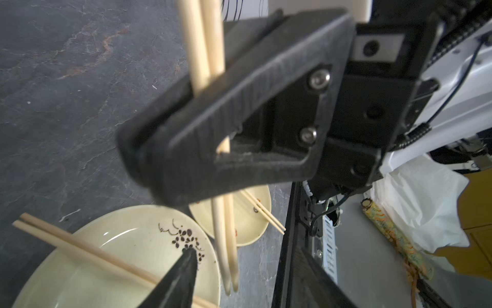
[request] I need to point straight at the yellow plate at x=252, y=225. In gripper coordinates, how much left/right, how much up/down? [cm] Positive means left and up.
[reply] [-1.2, -11.8]
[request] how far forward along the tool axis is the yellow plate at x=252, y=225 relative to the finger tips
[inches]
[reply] 5.0
